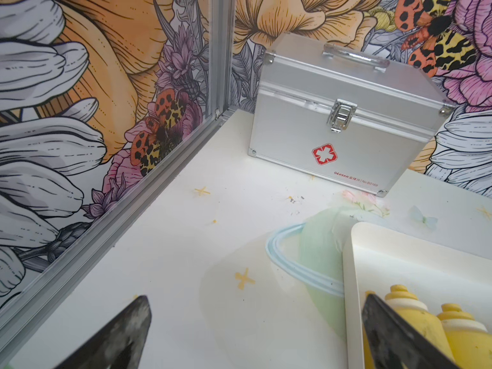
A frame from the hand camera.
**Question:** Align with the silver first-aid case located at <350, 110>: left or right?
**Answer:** right

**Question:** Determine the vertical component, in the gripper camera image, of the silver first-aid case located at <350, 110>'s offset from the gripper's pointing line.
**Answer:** 1.7in up

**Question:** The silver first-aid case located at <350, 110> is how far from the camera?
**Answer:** 11.4in

